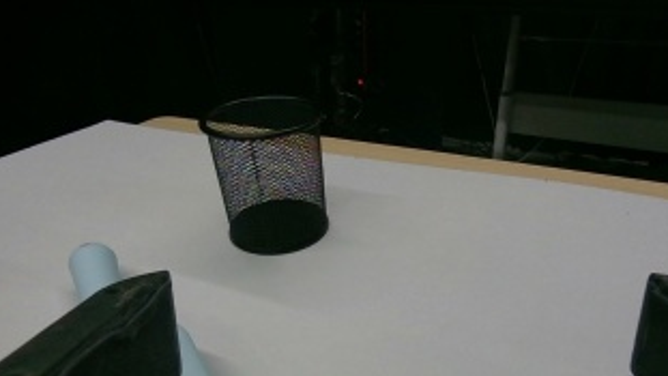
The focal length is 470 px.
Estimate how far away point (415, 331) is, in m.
0.29
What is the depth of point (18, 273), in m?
0.35
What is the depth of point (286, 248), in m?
0.36
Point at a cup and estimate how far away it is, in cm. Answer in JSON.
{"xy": [291, 192], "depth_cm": 33.8}
